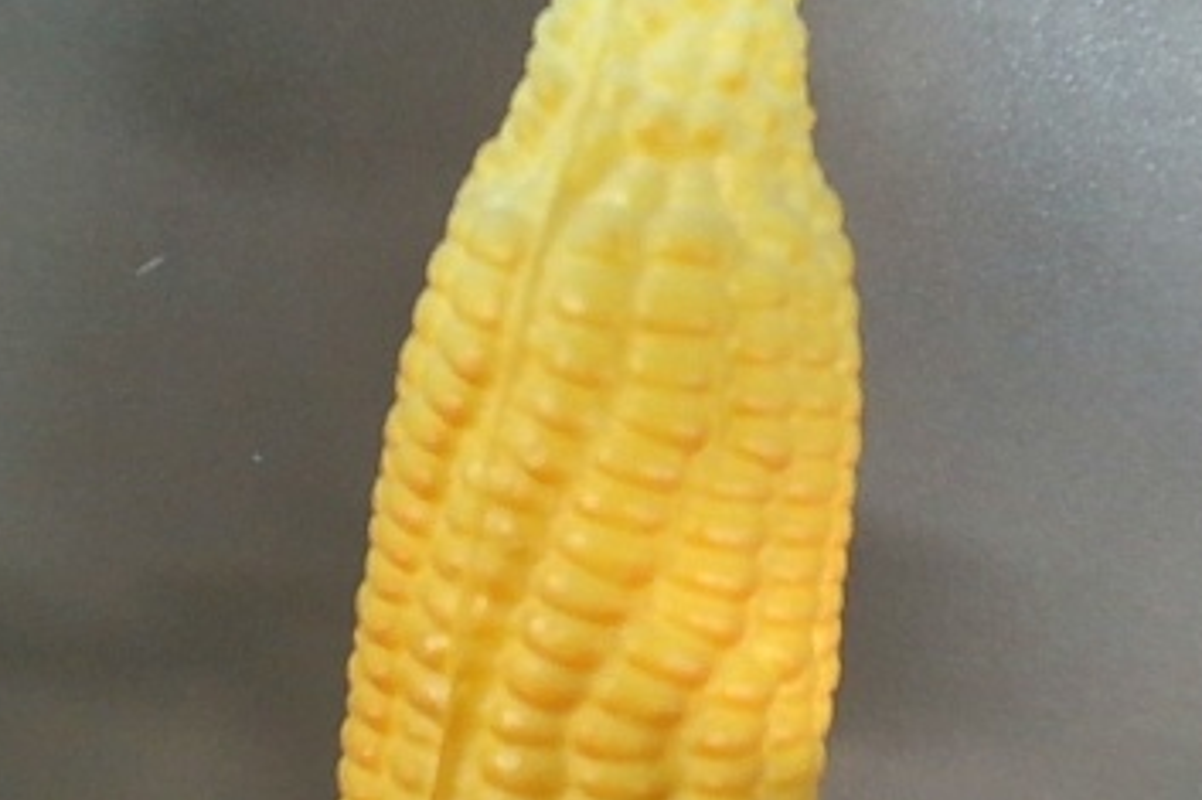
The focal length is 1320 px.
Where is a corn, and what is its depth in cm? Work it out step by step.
Position in the image: (621, 444)
Edges: (380, 483), (847, 532)
Span in the image = sqrt((847 - 380)^2 + (532 - 483)^2) = 470 px
Real span: about 4.0 cm
Depth = focal length * real span / span in the image = 1320 * 4.0 / 470 = 11.2 cm
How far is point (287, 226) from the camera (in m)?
0.182
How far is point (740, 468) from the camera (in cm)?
10.5
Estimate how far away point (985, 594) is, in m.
0.188
